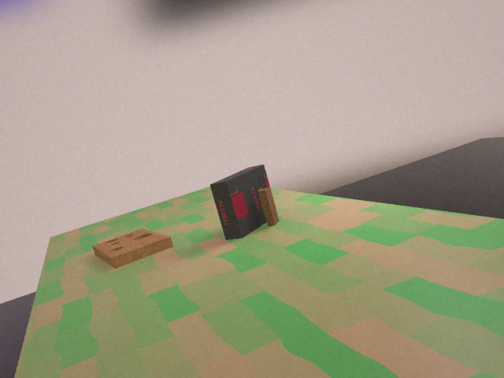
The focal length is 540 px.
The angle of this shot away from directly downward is 82°.
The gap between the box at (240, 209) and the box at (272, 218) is 1.6 centimetres.
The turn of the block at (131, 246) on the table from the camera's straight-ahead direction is 25°.
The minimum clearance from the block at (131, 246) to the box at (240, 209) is 12.5 centimetres.
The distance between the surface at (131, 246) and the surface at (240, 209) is 23.5 centimetres.
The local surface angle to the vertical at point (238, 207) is 1°.
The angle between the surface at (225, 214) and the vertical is 0°.
